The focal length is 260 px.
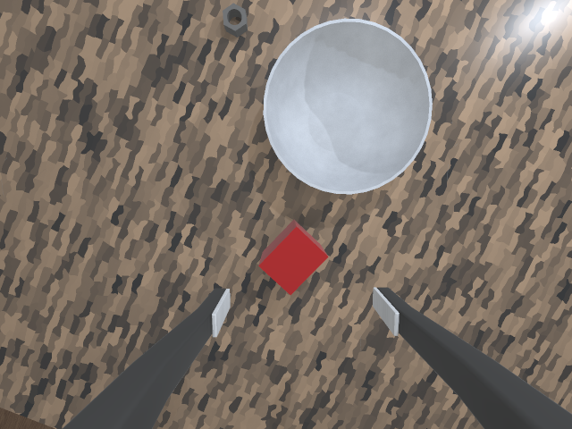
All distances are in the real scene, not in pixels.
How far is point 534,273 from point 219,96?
1.539 ft

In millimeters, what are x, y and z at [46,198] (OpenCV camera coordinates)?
(-300, -20, 330)

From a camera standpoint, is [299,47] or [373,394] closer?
[299,47]

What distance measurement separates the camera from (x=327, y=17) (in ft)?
1.024

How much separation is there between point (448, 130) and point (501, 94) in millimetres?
78

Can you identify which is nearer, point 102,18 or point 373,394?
point 102,18

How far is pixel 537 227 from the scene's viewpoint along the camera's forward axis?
0.343 metres

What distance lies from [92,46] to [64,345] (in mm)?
382

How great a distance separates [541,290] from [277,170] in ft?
1.270

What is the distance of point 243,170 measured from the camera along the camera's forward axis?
0.330 m

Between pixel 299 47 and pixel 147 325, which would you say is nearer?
pixel 299 47

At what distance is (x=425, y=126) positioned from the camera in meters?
0.270

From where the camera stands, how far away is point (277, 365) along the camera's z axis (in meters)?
0.358

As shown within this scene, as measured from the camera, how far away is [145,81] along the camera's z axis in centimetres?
31.7

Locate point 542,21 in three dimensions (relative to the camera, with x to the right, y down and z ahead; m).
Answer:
(0.308, -0.232, 0.316)

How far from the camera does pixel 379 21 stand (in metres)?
0.313

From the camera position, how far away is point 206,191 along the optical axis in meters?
0.332
